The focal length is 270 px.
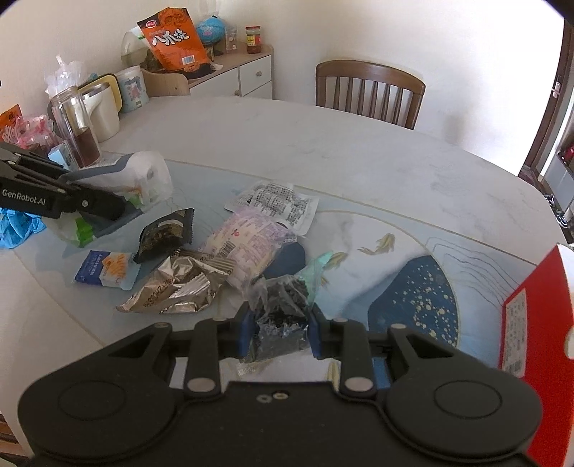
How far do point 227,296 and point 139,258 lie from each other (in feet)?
0.356

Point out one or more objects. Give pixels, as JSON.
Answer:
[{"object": "red box", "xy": [531, 323]}]

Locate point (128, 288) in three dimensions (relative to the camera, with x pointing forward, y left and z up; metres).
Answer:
(0.243, 0.158, -0.045)

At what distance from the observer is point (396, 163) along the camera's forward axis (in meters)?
0.396

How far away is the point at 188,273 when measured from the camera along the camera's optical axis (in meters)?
0.215

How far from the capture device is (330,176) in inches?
14.52

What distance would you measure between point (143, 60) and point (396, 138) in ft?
2.734

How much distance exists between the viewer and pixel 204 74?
680mm

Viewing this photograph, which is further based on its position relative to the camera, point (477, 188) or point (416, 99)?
point (416, 99)

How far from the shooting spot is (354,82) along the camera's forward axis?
3.039ft

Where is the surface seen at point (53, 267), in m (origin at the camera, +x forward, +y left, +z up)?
(0.265, 0.309, -0.029)

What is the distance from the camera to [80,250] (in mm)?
284

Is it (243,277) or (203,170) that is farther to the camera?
(203,170)

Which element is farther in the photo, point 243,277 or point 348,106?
point 348,106

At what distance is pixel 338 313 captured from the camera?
235 mm

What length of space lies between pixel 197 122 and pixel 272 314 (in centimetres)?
51.0

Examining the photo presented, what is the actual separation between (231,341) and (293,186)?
0.939ft

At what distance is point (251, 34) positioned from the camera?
0.886 m
